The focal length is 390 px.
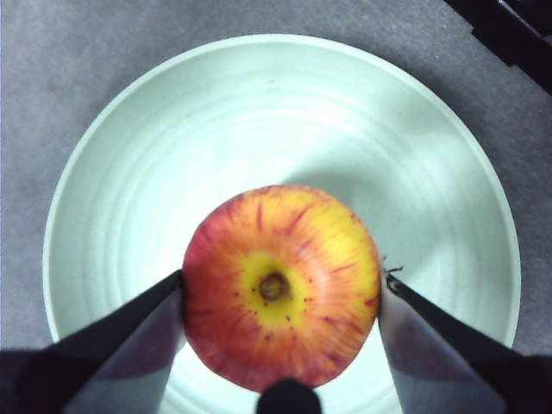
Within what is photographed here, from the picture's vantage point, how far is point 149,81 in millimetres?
168

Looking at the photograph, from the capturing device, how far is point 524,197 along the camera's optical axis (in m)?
0.17

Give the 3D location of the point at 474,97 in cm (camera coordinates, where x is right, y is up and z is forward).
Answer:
(8.5, 4.8, 17.4)

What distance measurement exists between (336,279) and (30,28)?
0.20 meters

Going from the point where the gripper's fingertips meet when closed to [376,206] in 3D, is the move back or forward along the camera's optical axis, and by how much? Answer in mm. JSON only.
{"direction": "forward", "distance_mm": 45}

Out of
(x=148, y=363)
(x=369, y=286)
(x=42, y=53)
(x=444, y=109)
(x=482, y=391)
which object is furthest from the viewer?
(x=42, y=53)

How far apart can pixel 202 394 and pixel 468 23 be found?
21.0cm

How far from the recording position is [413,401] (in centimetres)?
10.2

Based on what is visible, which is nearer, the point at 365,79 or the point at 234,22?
the point at 365,79

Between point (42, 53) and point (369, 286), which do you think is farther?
point (42, 53)

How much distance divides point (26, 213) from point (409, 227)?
0.633 ft

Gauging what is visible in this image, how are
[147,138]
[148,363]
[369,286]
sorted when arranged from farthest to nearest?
[147,138], [369,286], [148,363]

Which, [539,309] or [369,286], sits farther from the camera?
[539,309]

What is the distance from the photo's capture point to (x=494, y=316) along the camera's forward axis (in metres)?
0.15

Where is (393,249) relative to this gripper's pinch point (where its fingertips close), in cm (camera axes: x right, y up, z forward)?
(5.1, 0.6, 4.4)

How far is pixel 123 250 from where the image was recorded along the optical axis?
186 mm

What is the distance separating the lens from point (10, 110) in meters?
0.20

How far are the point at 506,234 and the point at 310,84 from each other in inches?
3.96

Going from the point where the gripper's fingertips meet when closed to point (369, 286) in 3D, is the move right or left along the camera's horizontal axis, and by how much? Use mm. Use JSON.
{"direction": "right", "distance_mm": 27}

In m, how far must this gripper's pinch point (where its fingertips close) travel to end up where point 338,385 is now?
0.08

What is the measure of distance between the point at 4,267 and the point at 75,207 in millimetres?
69

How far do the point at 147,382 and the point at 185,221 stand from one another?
0.319 feet

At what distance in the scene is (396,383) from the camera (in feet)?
0.37

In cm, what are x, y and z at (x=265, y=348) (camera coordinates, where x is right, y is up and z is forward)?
(-0.5, -4.3, 11.7)

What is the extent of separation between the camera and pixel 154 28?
7.57 inches

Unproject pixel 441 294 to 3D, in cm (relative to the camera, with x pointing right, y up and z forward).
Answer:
(6.9, -3.9, 17.0)

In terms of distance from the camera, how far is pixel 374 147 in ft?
0.57
